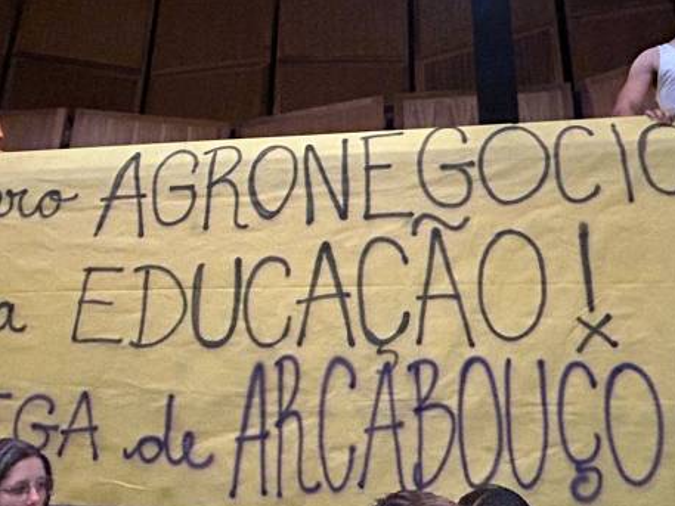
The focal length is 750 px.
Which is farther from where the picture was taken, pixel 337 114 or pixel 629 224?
pixel 337 114

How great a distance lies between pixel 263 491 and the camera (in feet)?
7.45

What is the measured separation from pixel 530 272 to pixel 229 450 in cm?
111

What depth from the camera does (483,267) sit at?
2454 millimetres

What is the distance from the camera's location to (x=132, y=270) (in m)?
2.64

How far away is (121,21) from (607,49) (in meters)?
4.13

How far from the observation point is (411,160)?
2.67 m

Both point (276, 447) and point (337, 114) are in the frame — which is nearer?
point (276, 447)

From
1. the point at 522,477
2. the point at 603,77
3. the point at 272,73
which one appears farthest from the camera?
the point at 272,73

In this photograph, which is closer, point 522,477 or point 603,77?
point 522,477

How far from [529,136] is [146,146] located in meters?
1.43

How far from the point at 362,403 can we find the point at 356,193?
75 centimetres

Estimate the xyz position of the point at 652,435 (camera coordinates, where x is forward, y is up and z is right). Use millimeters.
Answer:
(2163, -523, 895)

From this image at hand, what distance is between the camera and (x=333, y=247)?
2567mm

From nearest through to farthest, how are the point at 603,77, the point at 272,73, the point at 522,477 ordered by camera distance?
the point at 522,477 → the point at 603,77 → the point at 272,73

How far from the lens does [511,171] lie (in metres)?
2.58

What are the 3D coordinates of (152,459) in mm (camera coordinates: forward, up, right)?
(2355, -661, -590)

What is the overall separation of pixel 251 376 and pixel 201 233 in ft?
1.88

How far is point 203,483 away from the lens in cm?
231

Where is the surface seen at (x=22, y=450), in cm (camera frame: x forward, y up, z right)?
(188, -51, -81)

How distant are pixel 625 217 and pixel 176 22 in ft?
17.5

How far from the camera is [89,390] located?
8.10 feet

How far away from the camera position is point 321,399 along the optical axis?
2358 millimetres
